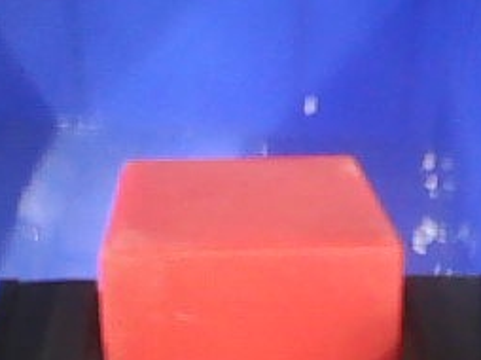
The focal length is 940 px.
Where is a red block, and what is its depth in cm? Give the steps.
Location: (254, 271)
Endpoints: (103, 339), (399, 330)
Span in the image = √((399 - 103)² + (339 - 330)²) = 296 px
True span ≈ 3.3 cm
Distance from the camera = focal length × true span / span in the image = 940 × 3.3 / 296 = 10.5 cm
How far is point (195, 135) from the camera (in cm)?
59.1
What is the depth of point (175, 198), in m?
0.119
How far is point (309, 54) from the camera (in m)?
0.559
